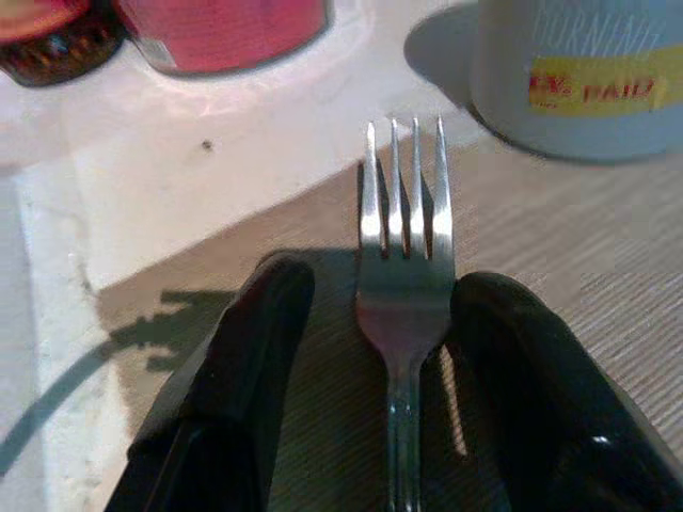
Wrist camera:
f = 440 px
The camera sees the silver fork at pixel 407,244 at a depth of 123mm.
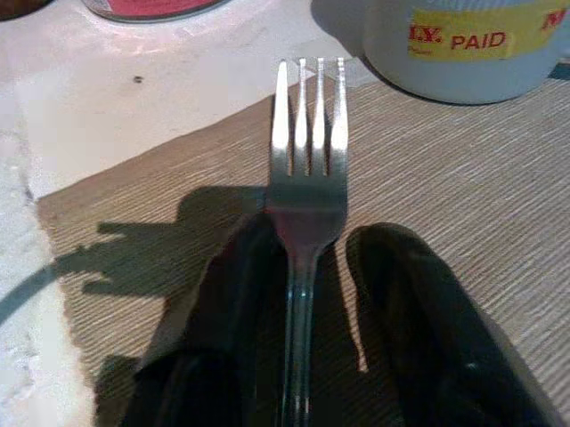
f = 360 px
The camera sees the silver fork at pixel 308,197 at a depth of 118mm.
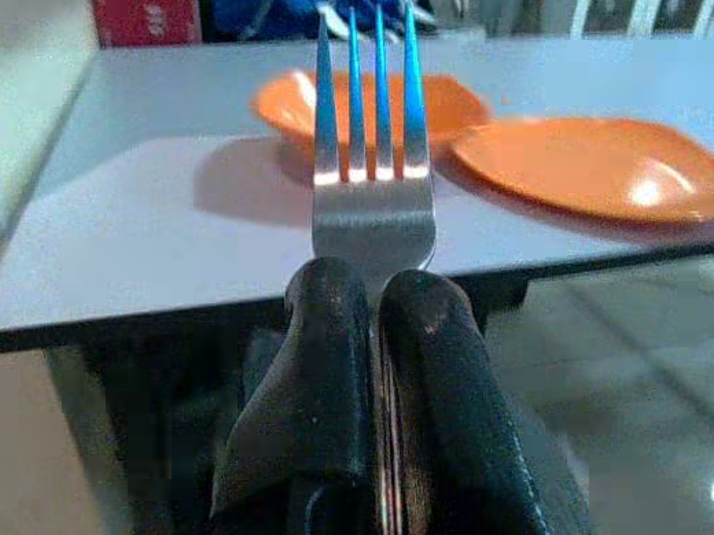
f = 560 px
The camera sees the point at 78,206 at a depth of 366mm.
